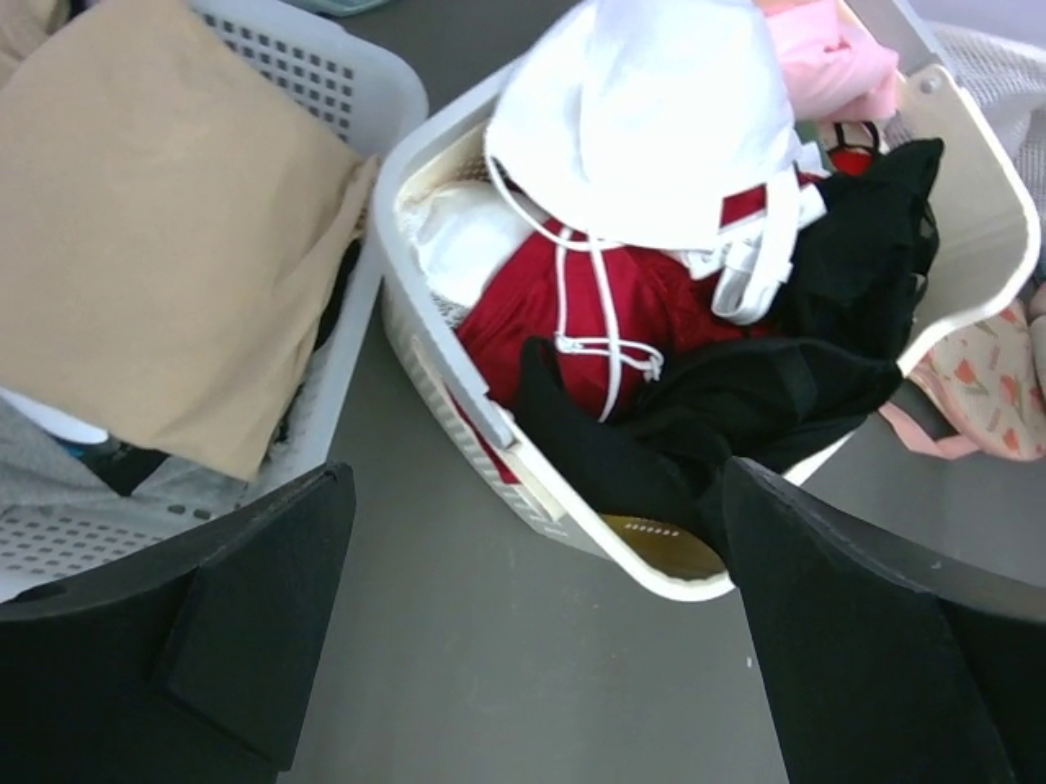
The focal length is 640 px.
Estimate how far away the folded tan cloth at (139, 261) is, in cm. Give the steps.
Physical span ≈ 22.4 cm
Endpoints: (79, 417), (224, 45)
Span in pixels = √((224 − 79)² + (417 − 45)²) = 399 px
Distance = focal length × physical span ÷ span in pixels = 640 × 22.4 ÷ 399 = 35.9 cm
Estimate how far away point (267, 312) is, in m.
0.357
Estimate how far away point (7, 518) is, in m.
0.352
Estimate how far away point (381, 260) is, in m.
0.286
